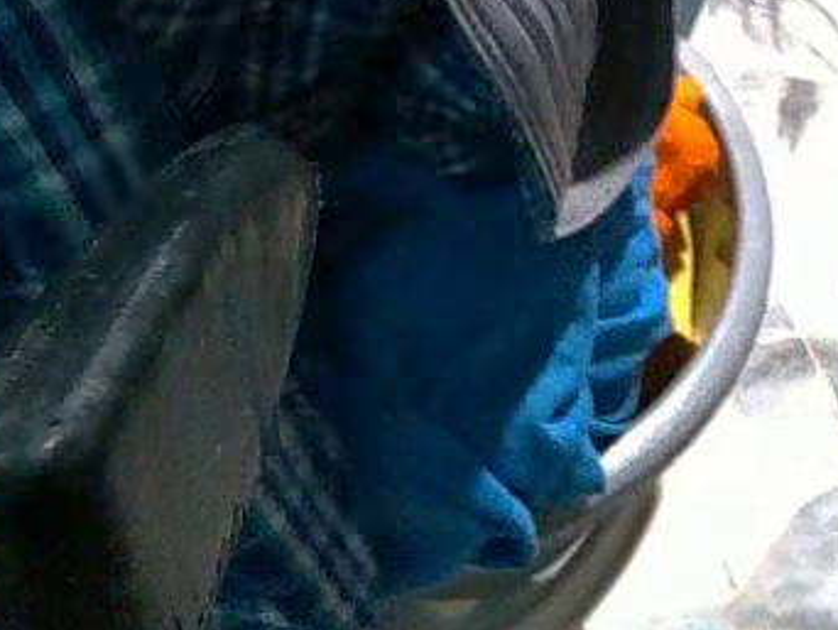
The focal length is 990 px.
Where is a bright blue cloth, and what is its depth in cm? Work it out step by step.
Pixel: (474, 351)
Endpoints: (463, 564), (496, 180)
Span in pixels = √((496 − 463)² + (564 − 180)²) = 385 px
True span ≈ 9.6 cm
Distance from the camera = focal length × true span ÷ span in pixels = 990 × 9.6 ÷ 385 = 24.7 cm
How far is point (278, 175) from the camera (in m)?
0.090
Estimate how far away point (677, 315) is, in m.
0.366
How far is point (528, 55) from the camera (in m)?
0.171
